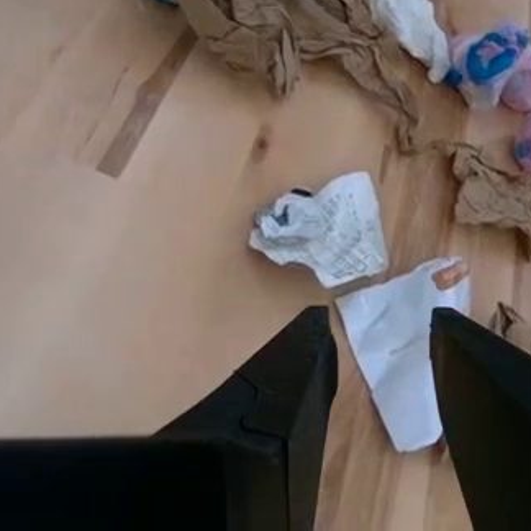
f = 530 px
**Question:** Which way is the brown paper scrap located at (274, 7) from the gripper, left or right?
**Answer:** Left.

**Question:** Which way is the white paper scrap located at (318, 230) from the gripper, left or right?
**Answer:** Left.

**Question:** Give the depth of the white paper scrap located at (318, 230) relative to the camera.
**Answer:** 9.7 in.

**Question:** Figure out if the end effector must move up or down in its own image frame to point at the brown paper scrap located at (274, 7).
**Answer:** Up.

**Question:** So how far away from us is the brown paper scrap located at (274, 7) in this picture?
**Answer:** 10.1 in.

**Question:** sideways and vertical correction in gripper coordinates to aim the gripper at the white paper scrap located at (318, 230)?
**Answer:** 0.7 in left; 0.9 in down.

